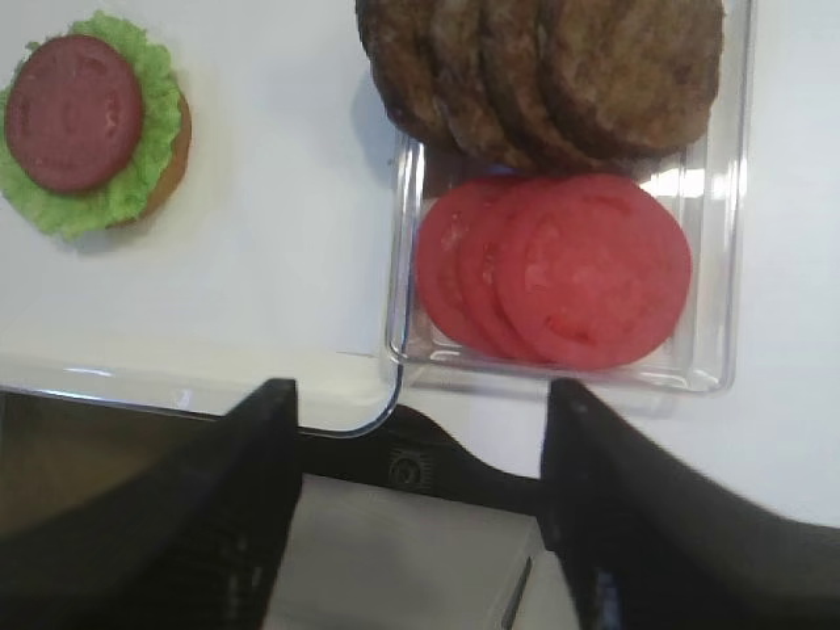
the red tomato disc near x=593, y=274 left-right relation to gripper: Right.
the brown patty near x=391, y=25 left-right relation to gripper: Left.
the brown patty near x=391, y=25 vert. offset from the gripper axis, wrist cam: Up by 8.0 centimeters.
remaining stroke from the fingertips to the red tomato disc near x=593, y=274: 15.0 centimeters.
gripper advance to level with the brown patty near x=391, y=25: 16.9 centimeters.
